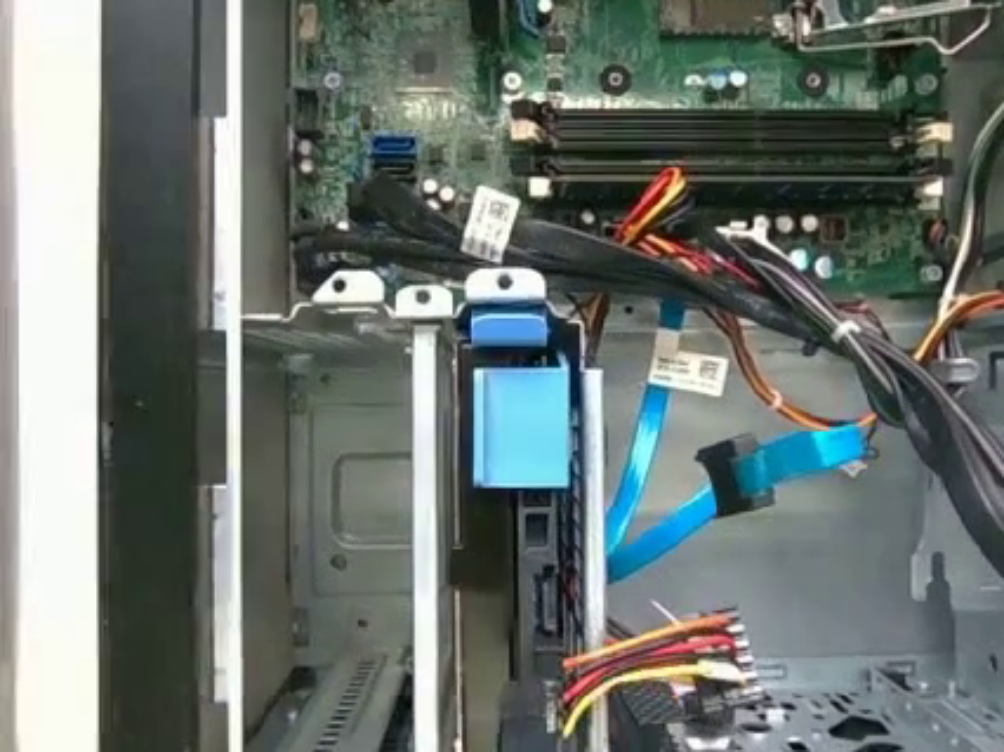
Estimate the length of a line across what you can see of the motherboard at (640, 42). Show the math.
True span: about 22.2 cm
Edges: (295, 42), (896, 42)
Apparent span = 896 - 295 = 601 px
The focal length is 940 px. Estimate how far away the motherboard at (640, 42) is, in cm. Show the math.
Depth = focal length * true span / apparent span = 940 * 22.2 / 601 = 34.7 cm
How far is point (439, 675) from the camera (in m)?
0.206
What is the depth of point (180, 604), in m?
0.185
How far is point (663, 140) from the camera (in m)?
0.342
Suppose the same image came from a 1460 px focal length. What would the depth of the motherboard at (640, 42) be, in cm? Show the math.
Depth = focal length * true span / apparent span = 1460 * 22.2 / 601 = 53.9 cm
